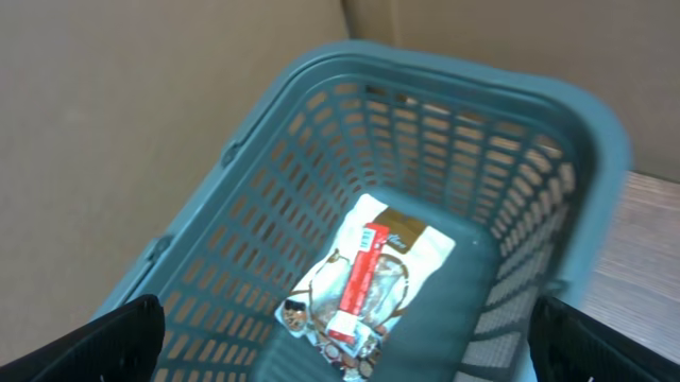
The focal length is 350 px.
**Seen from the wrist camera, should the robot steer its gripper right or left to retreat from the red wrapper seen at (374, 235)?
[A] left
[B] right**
[A]

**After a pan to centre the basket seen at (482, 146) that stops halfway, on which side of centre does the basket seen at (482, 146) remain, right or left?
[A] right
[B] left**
[A]

